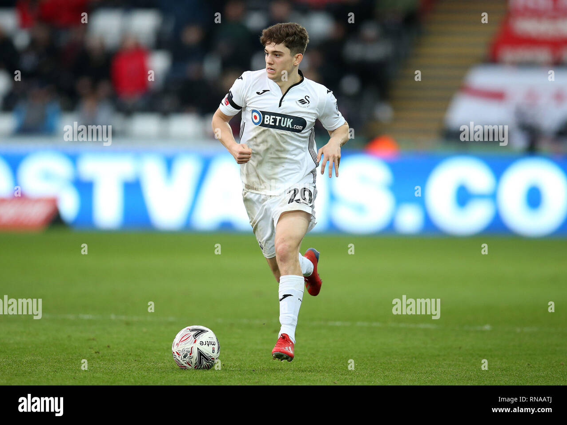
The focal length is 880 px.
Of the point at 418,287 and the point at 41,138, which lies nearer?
the point at 418,287

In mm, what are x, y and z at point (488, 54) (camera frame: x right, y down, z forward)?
(5067, -3916, 21882)

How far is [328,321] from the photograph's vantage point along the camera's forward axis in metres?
9.11

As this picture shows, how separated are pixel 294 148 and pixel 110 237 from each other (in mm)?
10415

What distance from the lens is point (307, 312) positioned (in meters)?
9.76

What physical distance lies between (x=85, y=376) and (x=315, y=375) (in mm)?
1559

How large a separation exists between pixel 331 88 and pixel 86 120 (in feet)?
18.2

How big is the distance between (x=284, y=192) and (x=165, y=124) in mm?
13149

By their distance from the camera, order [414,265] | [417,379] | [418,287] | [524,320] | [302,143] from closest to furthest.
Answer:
1. [417,379]
2. [302,143]
3. [524,320]
4. [418,287]
5. [414,265]

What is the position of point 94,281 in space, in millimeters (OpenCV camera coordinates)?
(-2496, 913, 11676)

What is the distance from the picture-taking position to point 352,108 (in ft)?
64.9

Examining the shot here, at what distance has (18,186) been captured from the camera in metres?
17.5

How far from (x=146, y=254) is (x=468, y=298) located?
237 inches

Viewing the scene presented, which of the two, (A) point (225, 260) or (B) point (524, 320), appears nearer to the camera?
(B) point (524, 320)

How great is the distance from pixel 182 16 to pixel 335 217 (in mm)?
7908

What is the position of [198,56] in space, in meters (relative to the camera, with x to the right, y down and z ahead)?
(-2.03, -3.70, 21.00)

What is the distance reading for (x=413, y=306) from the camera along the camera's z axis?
10.0 m

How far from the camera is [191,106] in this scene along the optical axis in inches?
783

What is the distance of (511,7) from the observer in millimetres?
21537

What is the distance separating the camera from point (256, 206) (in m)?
7.18

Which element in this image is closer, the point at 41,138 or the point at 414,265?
the point at 414,265

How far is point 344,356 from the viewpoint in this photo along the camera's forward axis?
7081 mm

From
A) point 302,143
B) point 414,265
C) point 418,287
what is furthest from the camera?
point 414,265
